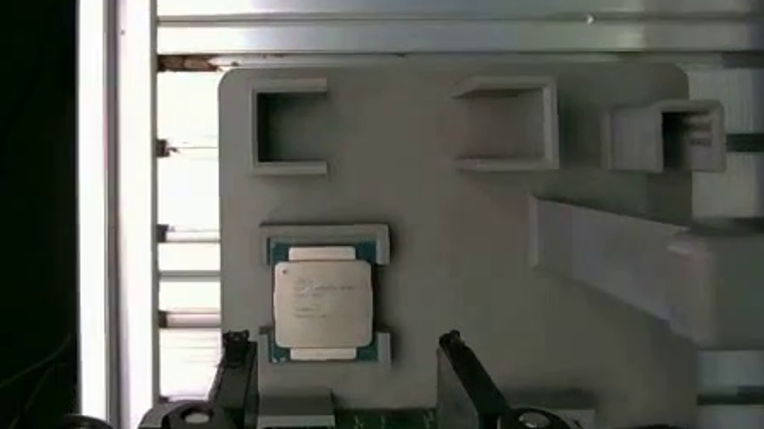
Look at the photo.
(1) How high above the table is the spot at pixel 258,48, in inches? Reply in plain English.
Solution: The spot at pixel 258,48 is 0.0 in above the table.
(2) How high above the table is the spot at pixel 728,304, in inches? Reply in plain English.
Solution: Measured up from the table, the spot at pixel 728,304 is at 5.6 in.
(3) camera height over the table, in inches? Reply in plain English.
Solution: The camera is 12.4 in above the table.
